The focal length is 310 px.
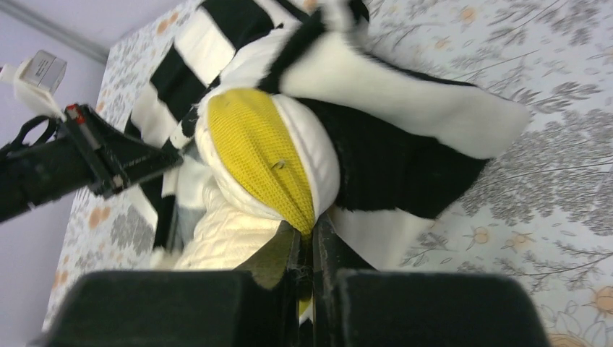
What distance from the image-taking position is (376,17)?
0.41 metres

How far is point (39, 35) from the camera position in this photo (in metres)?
0.76

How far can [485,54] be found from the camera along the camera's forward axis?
1.057 feet

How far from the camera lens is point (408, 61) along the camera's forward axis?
0.37 meters

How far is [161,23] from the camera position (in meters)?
0.72

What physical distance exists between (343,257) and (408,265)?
24.7 centimetres

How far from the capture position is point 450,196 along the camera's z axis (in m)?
0.19

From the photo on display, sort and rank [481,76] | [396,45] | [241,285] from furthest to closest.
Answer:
[396,45] > [481,76] > [241,285]

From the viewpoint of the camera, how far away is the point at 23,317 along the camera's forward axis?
645 mm

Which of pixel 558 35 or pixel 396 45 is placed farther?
pixel 396 45

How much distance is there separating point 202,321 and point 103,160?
36.3 centimetres

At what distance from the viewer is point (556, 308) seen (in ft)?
0.80

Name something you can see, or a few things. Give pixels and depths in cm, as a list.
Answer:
- pillow (253, 144): 12.5 cm

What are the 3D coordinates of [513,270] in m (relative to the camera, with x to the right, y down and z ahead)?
(0.174, 0.079, 0.263)

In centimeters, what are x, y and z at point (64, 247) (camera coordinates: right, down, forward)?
(-54.3, 15.6, 68.5)

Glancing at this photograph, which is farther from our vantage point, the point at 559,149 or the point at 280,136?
the point at 559,149

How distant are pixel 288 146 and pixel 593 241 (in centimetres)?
26.7

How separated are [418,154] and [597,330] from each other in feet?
0.66
